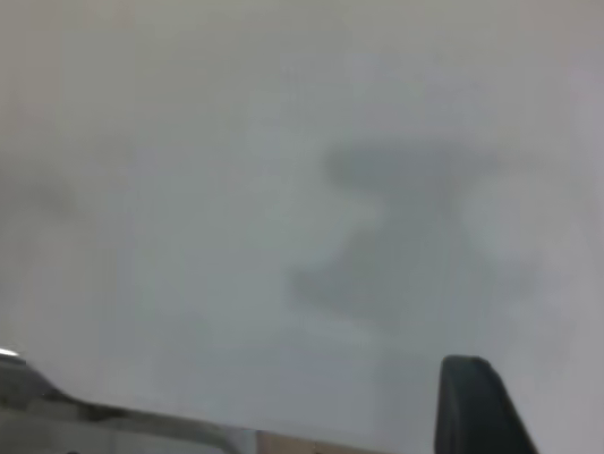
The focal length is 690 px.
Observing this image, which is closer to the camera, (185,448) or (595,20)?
(595,20)

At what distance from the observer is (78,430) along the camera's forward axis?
0.79 m

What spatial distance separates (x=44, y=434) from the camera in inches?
30.92

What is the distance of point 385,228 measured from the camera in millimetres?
465

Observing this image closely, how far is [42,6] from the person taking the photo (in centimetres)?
44.7

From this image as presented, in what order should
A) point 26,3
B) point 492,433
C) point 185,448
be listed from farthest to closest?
point 185,448
point 26,3
point 492,433

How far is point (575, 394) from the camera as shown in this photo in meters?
0.48

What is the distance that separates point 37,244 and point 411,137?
26.1 centimetres

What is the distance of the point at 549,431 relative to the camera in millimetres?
479

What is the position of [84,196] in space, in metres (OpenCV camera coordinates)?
(-0.146, -0.020, 0.459)

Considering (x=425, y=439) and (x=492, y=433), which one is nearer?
(x=492, y=433)

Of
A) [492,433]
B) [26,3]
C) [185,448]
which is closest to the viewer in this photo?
[492,433]

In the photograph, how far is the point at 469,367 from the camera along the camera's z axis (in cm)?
12.0

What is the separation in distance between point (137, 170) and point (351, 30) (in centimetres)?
16.8

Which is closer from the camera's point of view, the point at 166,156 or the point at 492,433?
the point at 492,433

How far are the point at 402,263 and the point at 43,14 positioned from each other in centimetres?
28.8

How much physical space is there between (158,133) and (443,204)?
19.6 cm

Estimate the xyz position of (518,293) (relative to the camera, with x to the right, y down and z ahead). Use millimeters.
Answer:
(145, 45, 470)

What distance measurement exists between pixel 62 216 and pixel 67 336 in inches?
3.25

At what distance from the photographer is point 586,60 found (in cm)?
45.7

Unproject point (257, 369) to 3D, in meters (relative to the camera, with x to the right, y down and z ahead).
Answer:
(-0.030, 0.098, 0.471)

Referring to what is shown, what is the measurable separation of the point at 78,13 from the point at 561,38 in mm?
312

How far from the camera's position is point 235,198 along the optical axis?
461mm
